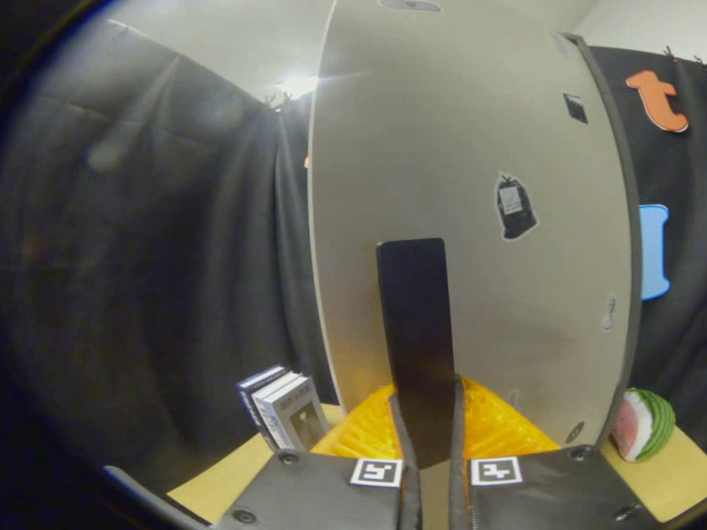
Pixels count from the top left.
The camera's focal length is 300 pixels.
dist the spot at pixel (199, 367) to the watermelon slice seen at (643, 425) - 104.7 centimetres
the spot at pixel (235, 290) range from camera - 86.9 centimetres
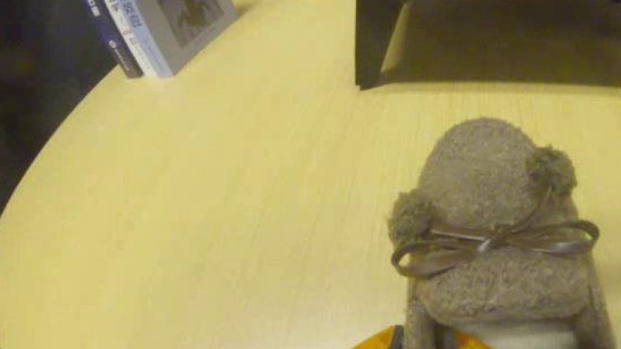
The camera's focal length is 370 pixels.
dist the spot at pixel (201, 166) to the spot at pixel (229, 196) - 5.0 centimetres
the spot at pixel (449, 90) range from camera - 27.3 centimetres
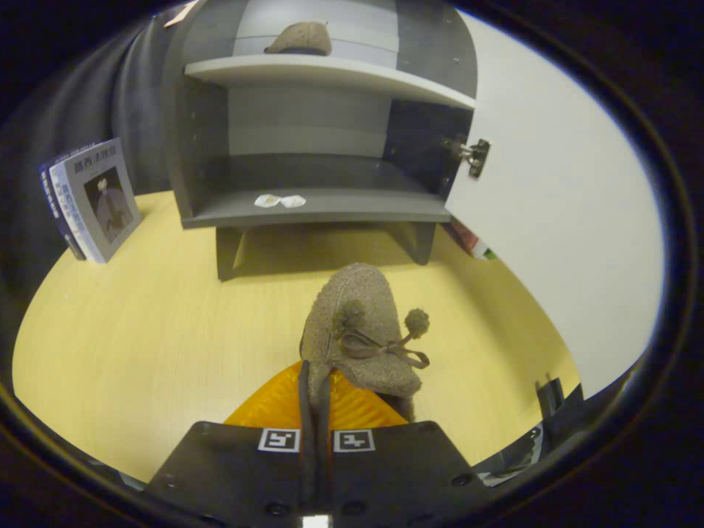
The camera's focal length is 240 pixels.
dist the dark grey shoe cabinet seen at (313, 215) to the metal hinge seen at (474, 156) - 22.4 centimetres
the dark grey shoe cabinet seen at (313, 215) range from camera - 24.6 centimetres
